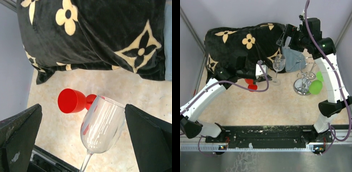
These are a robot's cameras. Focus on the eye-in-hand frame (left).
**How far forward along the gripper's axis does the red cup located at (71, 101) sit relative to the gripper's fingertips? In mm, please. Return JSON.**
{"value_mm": 176}

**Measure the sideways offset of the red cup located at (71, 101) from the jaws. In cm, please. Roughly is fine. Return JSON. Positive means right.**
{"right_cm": -5}

